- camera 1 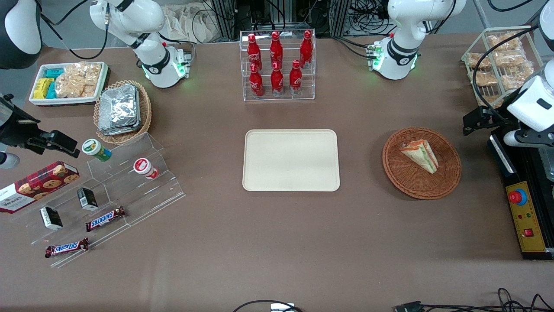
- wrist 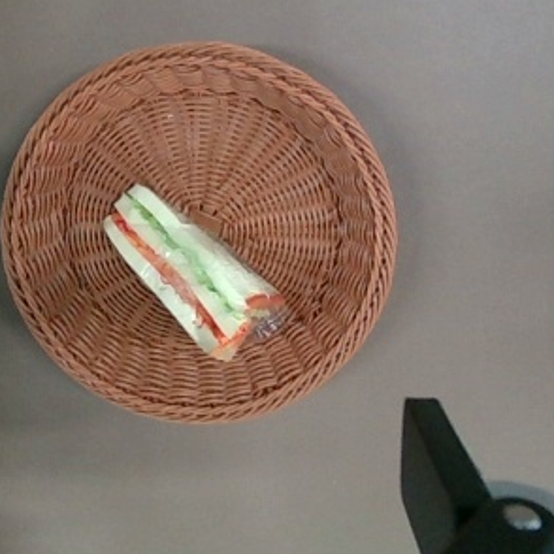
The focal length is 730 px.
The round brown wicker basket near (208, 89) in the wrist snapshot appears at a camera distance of 556 millimetres.
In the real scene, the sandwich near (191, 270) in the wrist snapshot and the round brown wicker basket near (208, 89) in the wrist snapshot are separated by 140 millimetres, point to point.
